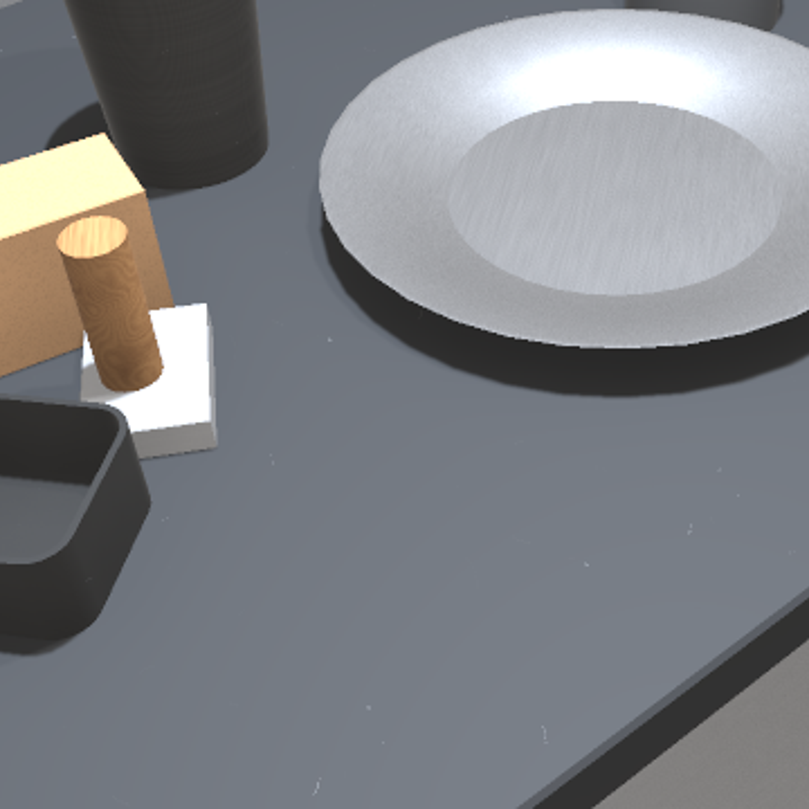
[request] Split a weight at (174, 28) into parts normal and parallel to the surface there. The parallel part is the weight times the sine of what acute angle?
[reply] about 86 deg
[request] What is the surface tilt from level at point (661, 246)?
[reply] about 0 deg
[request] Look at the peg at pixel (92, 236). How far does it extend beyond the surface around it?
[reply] about 6.2 centimeters
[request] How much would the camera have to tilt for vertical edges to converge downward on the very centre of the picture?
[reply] about 47 deg
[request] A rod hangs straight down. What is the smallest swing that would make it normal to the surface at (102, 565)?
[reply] about 90 deg
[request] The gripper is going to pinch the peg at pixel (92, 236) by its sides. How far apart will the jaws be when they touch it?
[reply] about 2.3 centimeters
